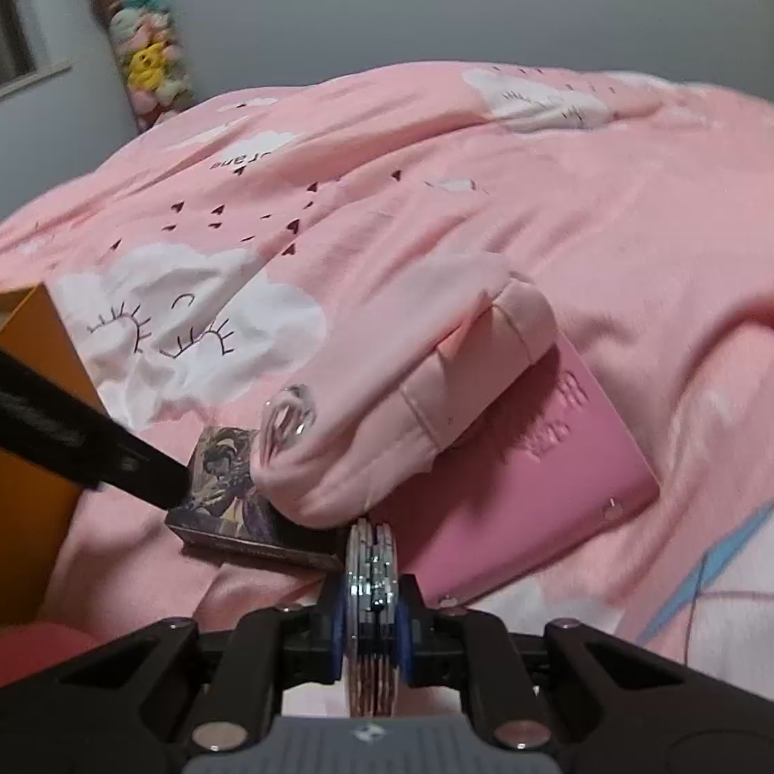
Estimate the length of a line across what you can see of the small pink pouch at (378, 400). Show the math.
Physical size ≈ 10.6 cm
Edges: (273, 505), (510, 269)
Apparent size = √((510 - 273)² + (505 - 269)²) = 334 px
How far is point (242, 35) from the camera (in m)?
1.48
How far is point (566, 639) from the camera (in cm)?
8.2
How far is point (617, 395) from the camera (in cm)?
16.2
